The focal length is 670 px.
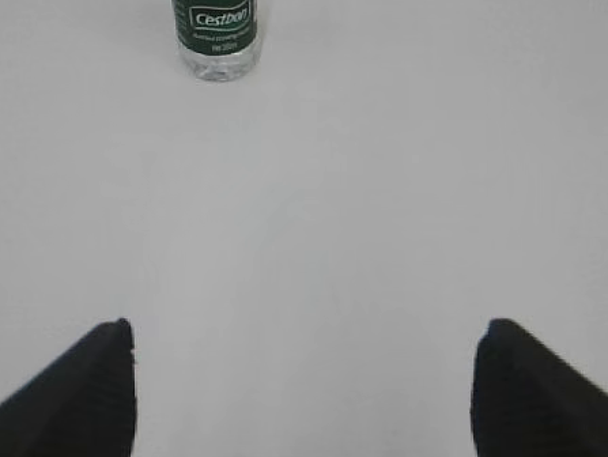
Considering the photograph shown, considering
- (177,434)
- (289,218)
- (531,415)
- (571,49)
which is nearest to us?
(531,415)

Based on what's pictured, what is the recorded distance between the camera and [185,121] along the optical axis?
1.502 ft

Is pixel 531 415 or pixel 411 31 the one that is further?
pixel 411 31

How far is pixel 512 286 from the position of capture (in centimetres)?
38.8

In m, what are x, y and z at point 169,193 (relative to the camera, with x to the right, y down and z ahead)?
(-0.085, -0.022, 0.421)

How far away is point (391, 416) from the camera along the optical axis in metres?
0.342

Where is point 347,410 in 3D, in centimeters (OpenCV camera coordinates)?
(2.2, 9.2, 34.3)

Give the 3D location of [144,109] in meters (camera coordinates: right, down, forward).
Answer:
(-0.111, -0.083, 0.464)

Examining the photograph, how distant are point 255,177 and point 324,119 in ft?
0.232

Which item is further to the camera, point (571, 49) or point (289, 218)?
point (571, 49)

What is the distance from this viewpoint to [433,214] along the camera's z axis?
417mm

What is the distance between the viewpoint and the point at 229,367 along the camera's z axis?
1.164 feet

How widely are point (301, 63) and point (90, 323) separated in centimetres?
24.6

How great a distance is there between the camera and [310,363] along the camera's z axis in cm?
35.7

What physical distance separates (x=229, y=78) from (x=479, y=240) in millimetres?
212

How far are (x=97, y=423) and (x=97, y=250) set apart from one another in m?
0.309

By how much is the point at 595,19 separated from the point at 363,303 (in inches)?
13.02

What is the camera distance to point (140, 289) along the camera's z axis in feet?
1.249

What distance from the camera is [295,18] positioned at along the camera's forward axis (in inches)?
20.75

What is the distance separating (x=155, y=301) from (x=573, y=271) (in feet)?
0.796

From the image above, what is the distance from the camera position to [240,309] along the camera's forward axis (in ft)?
1.229

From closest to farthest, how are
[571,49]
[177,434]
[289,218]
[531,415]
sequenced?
[531,415], [177,434], [289,218], [571,49]

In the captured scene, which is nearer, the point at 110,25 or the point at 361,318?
the point at 361,318
